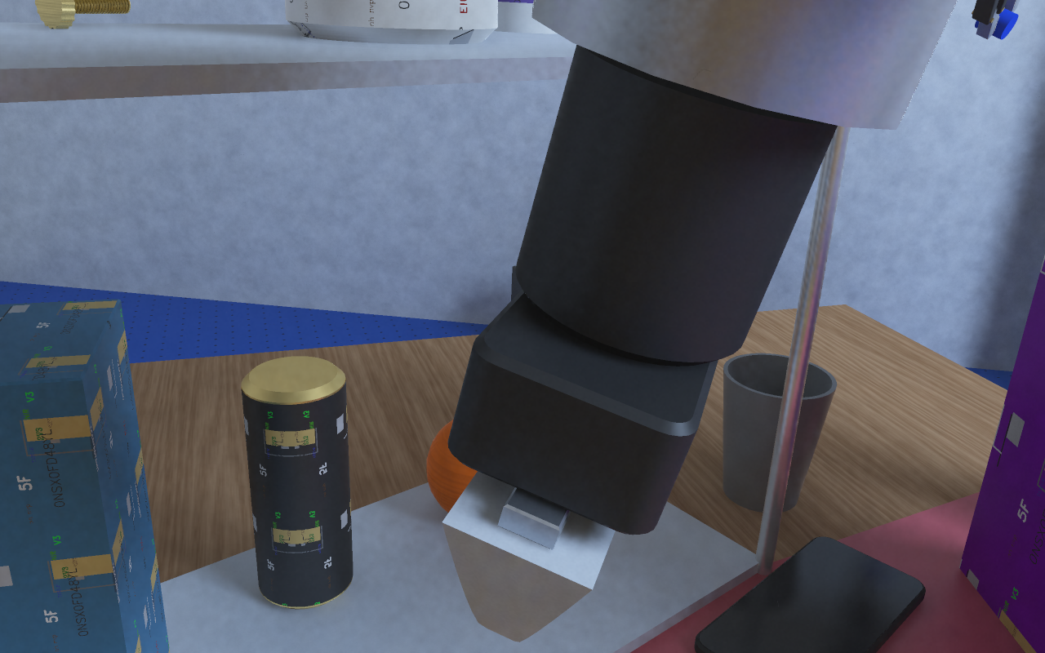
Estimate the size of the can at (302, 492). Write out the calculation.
True size ≈ 13.9 cm
Edges: (291, 357), (312, 607)
Size in the image = sqrt((312 - 291)^2 + (607 - 357)^2) = 251 px
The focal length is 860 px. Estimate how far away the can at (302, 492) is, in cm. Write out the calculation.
Distance = focal length * true size / size in the image = 860 * 13.9 / 251 = 47.6 cm
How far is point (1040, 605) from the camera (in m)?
0.47
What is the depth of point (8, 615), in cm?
29.2
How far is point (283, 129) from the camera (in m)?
2.82
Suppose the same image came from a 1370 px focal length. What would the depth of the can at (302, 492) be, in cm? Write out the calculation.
Distance = focal length * true size / size in the image = 1370 * 13.9 / 251 = 75.9 cm
